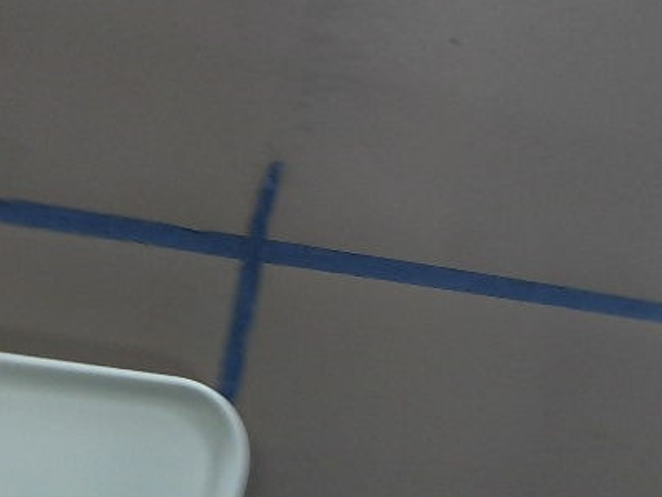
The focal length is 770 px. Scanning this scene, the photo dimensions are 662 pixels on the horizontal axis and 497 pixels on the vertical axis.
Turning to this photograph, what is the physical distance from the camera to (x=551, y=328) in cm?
37.4

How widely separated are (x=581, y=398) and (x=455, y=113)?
151 millimetres

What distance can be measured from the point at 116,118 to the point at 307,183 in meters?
0.084

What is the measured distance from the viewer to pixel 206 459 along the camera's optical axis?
1.030ft

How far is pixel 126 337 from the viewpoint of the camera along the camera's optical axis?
30.7 cm

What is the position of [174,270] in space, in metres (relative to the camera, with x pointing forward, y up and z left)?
(0.314, -0.009, 0.064)

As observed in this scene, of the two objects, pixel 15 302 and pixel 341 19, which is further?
pixel 341 19

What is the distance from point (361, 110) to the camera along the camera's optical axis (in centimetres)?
34.2

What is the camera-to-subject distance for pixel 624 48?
0.390 metres

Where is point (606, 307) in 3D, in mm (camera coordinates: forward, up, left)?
(384, -29, -137)

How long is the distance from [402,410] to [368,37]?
16.8 cm

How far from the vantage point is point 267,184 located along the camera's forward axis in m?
0.327

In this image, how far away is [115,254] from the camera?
1.005 ft

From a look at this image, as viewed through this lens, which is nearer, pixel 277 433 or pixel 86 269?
pixel 86 269

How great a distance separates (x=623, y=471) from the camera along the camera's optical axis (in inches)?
15.24

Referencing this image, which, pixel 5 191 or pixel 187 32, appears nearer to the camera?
pixel 5 191

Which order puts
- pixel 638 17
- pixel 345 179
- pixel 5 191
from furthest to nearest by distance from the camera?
pixel 638 17
pixel 345 179
pixel 5 191

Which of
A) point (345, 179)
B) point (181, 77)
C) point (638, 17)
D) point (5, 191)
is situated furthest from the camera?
point (638, 17)

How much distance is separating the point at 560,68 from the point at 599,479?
0.202 meters

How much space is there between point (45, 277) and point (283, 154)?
108 mm

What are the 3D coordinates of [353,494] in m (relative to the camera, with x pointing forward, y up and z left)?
(0.339, -0.106, -0.010)

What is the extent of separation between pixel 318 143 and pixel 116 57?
0.091 meters

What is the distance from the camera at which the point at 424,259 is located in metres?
0.352
